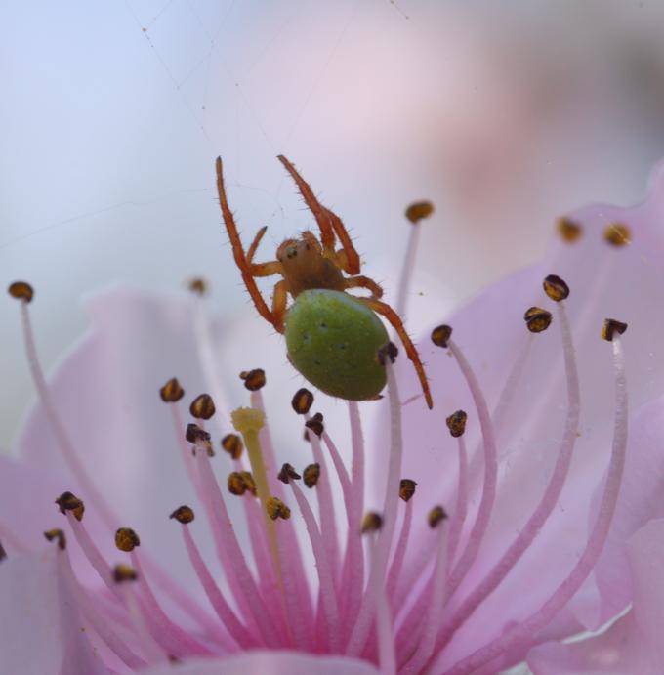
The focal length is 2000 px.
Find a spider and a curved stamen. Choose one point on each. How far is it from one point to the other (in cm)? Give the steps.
Spider: at (315, 276), depth ≈ 6.2 cm
Curved stamen: at (545, 501), depth ≈ 6.1 cm
Difference in the image plane ≈ 1.0 cm
Depth difference = 6.2 - 6.1 = 0.1 cm
Distance = √(difference in the image plane² + depth difference²) = √(1.0² + 0.1²) = 1.0 cm
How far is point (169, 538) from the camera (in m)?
0.07
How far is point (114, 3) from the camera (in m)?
0.07
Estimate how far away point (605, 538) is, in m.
0.06
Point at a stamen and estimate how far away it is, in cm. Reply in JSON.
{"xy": [387, 523], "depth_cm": 5.8}
